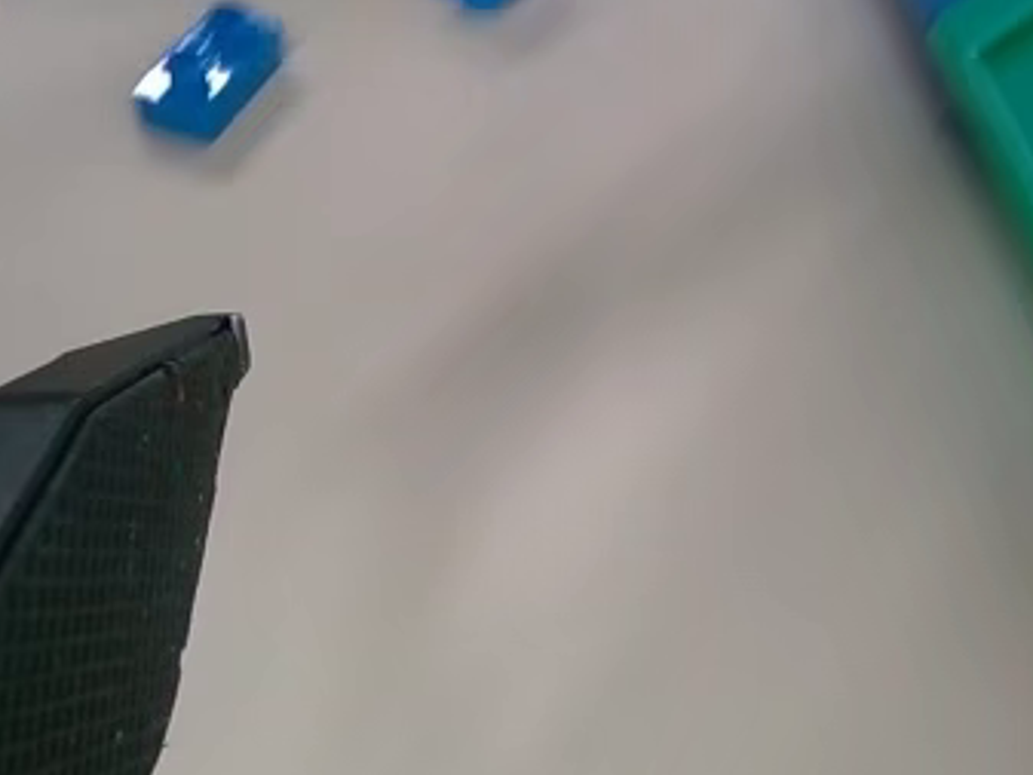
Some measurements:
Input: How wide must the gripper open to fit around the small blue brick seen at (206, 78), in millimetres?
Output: It's about 17 millimetres across.
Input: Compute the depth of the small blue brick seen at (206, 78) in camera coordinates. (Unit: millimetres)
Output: It's 229 millimetres away.
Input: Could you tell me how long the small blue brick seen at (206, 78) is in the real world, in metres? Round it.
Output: That's around 0.03 metres.
